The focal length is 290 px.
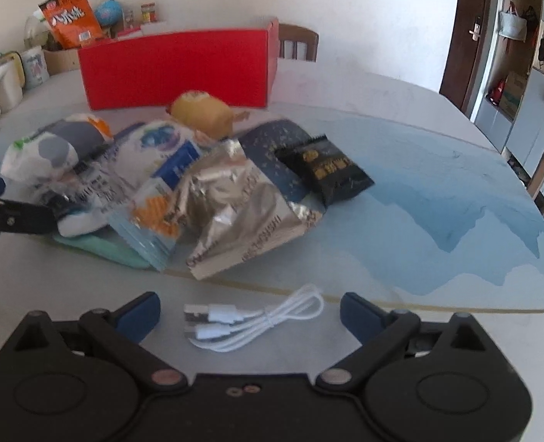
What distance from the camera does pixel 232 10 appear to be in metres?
0.988

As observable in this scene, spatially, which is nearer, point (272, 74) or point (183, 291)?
point (183, 291)

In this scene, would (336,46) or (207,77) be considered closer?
(207,77)

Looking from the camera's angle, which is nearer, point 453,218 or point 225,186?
point 225,186

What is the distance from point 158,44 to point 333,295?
0.344 metres

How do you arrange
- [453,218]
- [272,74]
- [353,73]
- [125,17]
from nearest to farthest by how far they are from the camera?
[453,218] < [272,74] < [353,73] < [125,17]

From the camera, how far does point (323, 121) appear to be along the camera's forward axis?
1.116 ft

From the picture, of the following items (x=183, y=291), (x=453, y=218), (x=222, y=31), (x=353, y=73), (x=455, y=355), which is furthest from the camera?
(x=353, y=73)

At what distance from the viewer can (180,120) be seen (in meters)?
0.268

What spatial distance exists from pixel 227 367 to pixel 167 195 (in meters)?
0.112

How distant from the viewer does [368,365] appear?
0.062 meters

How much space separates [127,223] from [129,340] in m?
0.109

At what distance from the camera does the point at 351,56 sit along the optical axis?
1.074m

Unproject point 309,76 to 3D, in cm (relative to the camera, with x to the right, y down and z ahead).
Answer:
(7.3, -26.9, 48.4)

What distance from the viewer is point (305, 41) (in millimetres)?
1004

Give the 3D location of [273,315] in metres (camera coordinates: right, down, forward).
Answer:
(0.001, 0.051, 0.149)

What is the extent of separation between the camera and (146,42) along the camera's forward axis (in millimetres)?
287

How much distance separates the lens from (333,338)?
146 mm

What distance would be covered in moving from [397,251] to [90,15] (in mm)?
972

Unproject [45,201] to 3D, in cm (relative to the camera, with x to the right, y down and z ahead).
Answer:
(-18.3, -1.7, 17.9)

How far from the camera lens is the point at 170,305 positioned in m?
0.154

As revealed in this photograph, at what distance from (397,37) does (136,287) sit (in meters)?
1.322

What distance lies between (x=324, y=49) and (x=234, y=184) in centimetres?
118.9
